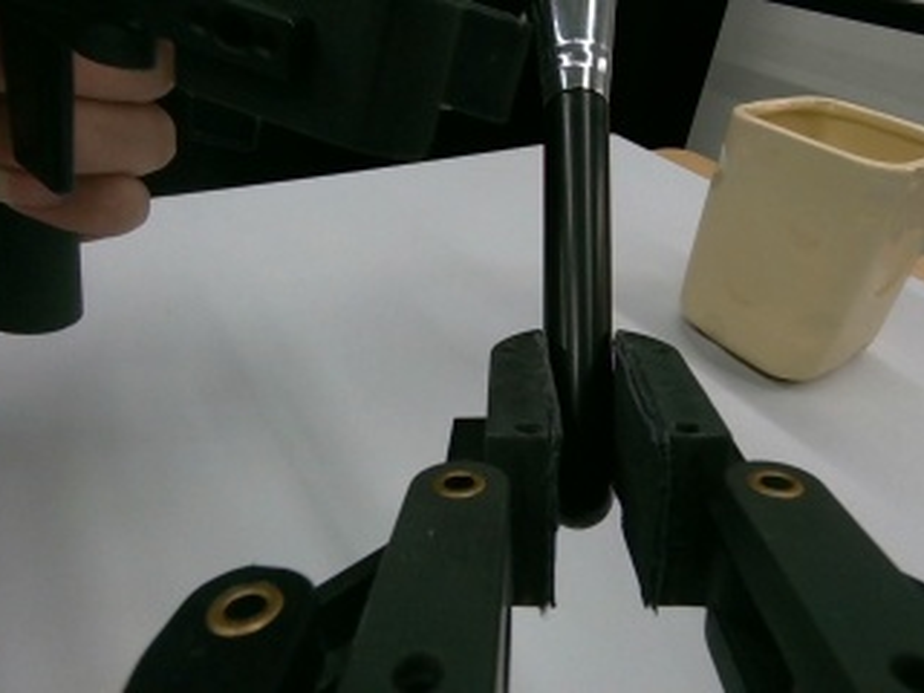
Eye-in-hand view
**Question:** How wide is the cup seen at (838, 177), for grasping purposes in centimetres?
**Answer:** 9.4 cm

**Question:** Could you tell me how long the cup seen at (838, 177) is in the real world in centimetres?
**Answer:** 13.4 cm

